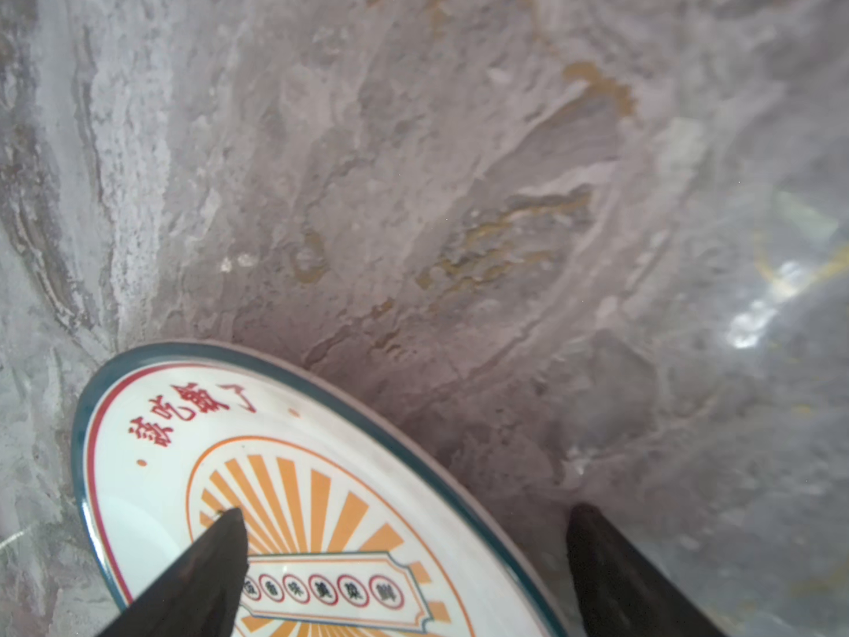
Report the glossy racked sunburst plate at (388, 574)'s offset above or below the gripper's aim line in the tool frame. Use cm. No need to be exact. down by 3
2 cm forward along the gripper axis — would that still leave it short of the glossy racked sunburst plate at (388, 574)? No.
